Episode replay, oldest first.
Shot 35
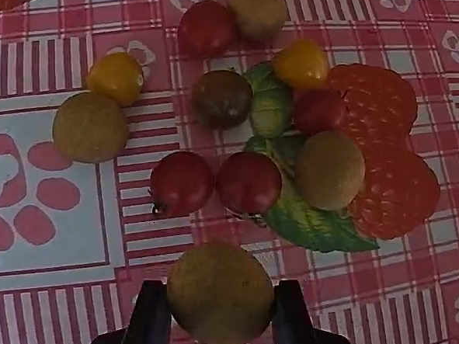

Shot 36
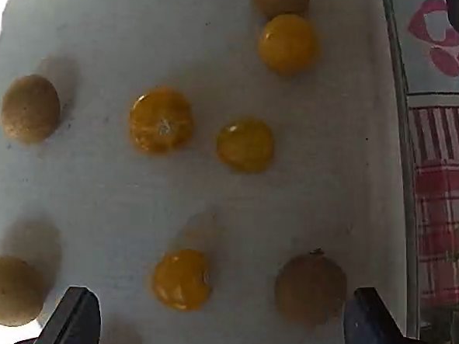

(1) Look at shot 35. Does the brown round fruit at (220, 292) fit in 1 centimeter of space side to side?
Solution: no
